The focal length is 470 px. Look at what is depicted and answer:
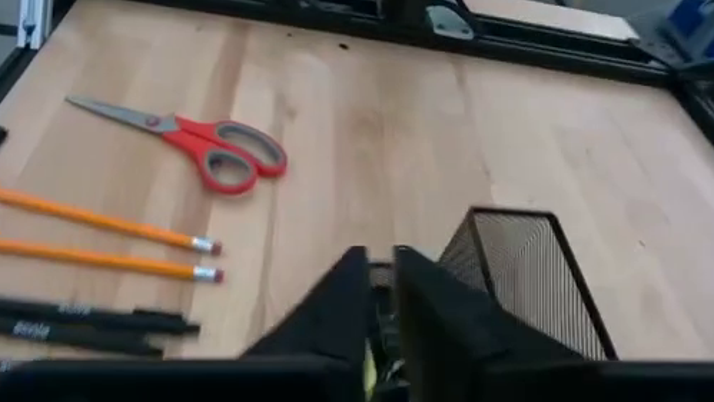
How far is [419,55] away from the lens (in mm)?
529

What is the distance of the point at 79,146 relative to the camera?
344mm

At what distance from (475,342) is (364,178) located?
330mm

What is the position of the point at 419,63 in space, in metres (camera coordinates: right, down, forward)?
(0.070, -0.155, 0.518)

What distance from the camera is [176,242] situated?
1.014 feet

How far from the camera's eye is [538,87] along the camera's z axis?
0.54 m

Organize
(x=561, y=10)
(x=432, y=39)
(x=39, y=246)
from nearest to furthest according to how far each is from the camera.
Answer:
1. (x=39, y=246)
2. (x=432, y=39)
3. (x=561, y=10)

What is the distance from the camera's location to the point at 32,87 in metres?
0.37

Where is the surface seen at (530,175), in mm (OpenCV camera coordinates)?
(162, -25, 440)

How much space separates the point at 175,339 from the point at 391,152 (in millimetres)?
238

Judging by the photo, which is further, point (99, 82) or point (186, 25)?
point (186, 25)

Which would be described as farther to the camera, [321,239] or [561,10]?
[561,10]

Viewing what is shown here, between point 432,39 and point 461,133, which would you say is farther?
point 432,39

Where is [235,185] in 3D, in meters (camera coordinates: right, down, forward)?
(-0.093, -0.012, 0.346)

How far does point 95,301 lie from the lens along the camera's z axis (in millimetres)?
276

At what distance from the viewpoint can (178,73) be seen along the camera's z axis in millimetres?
419

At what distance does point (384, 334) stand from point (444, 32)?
376 mm

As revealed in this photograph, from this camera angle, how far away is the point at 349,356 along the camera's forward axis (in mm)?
59

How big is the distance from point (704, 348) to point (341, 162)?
31.1 centimetres

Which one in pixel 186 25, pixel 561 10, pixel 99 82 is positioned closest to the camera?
pixel 99 82

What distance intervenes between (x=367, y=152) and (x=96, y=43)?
11.00 inches

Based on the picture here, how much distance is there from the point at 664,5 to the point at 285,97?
10.841 ft

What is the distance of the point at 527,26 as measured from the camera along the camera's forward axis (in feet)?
1.95
